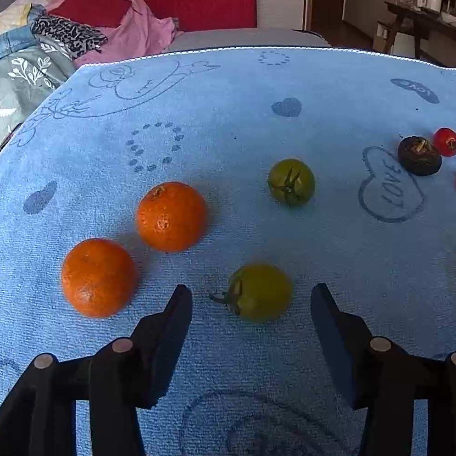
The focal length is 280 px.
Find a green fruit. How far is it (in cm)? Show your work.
Pixel: (260, 292)
Edges: (231, 276), (285, 308)
Apparent size = √((285 − 231)² + (308 − 276)²) = 63 px
Physical size ≈ 2.8 cm
Distance from the camera = focal length × physical size ÷ apparent size = 280 × 2.8 ÷ 63 = 12.4 cm
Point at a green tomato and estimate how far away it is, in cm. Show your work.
Pixel: (291, 181)
Edges: (274, 165), (308, 199)
Apparent size = √((308 − 274)² + (199 − 165)²) = 48 px
Physical size ≈ 2.9 cm
Distance from the camera = focal length × physical size ÷ apparent size = 280 × 2.9 ÷ 48 = 16.9 cm
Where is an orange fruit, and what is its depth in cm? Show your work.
Pixel: (171, 214)
Edges: (171, 181), (171, 252)
Apparent size = 252 − 181 = 71 px
Physical size ≈ 3.7 cm
Distance from the camera = focal length × physical size ÷ apparent size = 280 × 3.7 ÷ 71 = 14.6 cm
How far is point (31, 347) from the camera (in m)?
0.11
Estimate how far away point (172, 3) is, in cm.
212.2
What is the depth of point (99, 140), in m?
0.22
